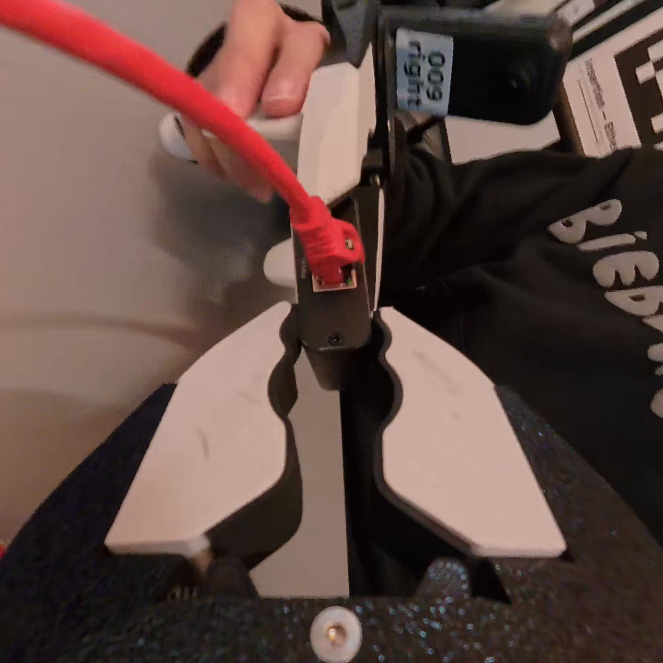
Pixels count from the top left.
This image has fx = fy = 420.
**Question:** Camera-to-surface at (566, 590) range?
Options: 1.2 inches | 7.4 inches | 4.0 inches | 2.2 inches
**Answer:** 2.2 inches

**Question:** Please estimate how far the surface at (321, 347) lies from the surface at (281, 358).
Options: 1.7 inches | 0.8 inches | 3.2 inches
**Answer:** 0.8 inches

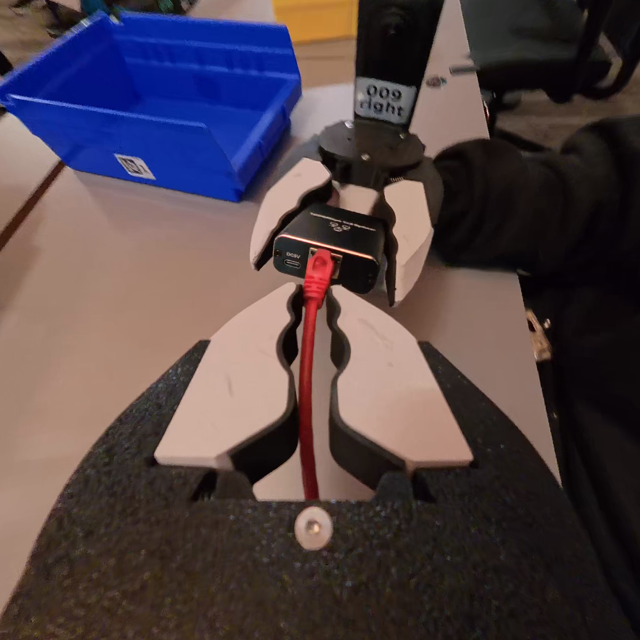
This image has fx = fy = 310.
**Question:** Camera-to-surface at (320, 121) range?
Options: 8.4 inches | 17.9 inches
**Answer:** 17.9 inches

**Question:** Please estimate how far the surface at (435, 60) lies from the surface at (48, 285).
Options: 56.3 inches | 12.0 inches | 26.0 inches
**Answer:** 26.0 inches

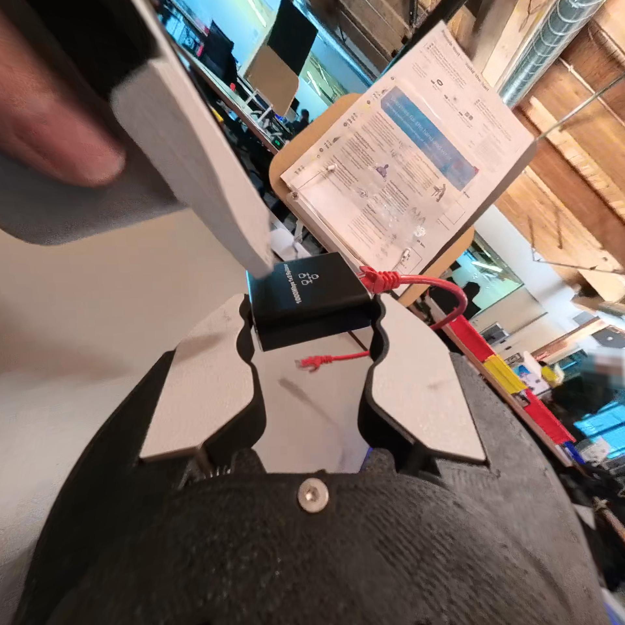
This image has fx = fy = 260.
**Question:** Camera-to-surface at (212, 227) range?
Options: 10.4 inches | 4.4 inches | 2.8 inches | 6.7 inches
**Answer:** 2.8 inches

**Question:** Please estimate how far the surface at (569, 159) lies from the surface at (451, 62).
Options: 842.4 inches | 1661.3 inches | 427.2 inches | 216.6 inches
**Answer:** 216.6 inches

